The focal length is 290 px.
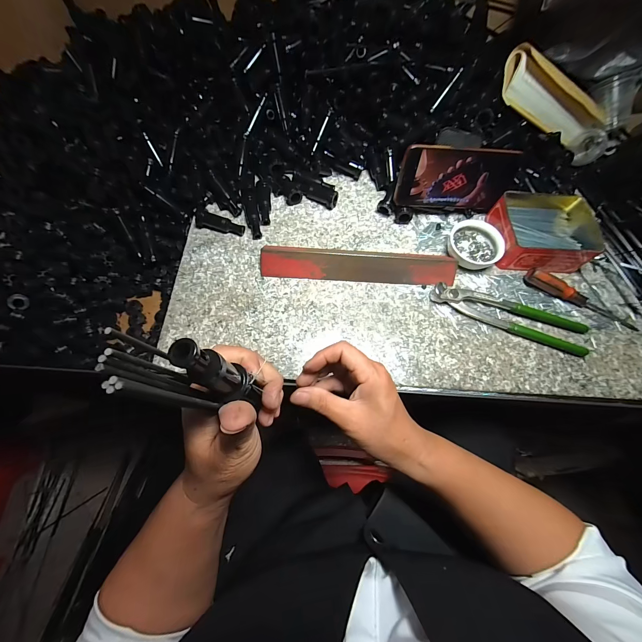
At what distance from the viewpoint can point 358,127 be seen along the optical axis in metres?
0.463

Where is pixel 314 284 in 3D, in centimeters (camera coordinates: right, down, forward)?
(-0.9, -5.0, 39.4)

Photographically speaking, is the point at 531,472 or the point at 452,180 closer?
the point at 452,180

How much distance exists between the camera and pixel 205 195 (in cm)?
42.3

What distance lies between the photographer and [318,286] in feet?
1.287

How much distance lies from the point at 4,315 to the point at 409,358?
1.553 feet

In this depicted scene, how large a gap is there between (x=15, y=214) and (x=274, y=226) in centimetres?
31.1

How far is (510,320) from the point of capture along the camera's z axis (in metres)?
0.389

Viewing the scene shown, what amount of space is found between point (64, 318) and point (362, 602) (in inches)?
16.50

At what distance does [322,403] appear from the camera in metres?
0.251

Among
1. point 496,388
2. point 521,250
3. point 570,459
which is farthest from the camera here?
point 570,459

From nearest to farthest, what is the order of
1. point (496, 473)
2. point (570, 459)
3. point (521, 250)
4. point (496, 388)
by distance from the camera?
1. point (496, 473)
2. point (496, 388)
3. point (521, 250)
4. point (570, 459)

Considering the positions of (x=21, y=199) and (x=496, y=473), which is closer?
(x=496, y=473)

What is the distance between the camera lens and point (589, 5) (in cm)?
39.9

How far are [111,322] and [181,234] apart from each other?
14.8 centimetres

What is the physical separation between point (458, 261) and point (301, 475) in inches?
16.24

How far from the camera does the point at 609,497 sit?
890mm

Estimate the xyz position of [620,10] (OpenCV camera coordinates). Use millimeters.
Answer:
(413, -427, 403)

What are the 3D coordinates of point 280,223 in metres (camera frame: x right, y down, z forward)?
(-0.059, -0.144, 0.431)

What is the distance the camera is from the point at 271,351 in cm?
35.4

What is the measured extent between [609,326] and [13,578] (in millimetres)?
1626

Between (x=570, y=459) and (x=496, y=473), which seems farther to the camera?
(x=570, y=459)

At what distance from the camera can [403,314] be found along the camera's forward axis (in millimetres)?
383
